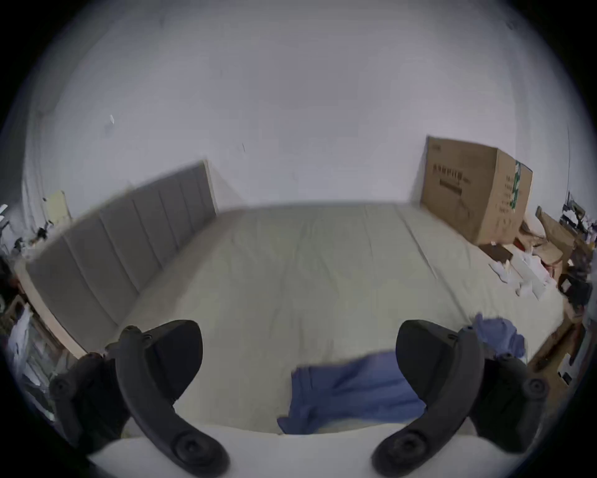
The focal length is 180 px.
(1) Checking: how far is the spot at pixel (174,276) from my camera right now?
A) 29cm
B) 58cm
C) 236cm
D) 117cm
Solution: B)
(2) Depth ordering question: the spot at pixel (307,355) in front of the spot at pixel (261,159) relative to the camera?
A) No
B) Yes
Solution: B)
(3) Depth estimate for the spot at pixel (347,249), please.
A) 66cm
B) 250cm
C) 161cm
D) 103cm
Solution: A)
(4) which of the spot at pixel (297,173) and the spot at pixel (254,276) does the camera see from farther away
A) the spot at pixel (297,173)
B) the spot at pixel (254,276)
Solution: A)
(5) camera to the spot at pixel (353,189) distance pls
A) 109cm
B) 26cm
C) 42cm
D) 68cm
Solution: A)
